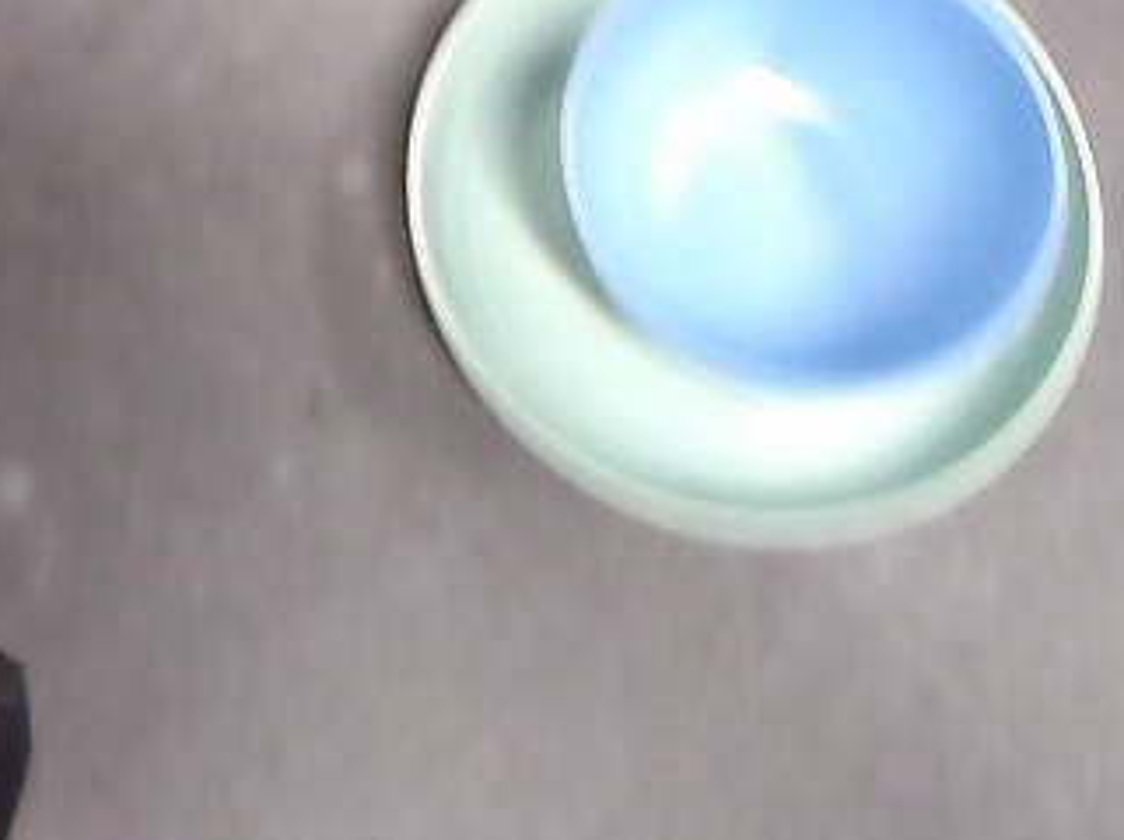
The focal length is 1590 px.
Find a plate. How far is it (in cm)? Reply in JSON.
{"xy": [488, 253], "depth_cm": 44.6}
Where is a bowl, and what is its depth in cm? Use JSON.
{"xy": [810, 159], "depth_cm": 46.9}
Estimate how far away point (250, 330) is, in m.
0.44
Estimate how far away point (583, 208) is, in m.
0.42
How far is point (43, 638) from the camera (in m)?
0.41
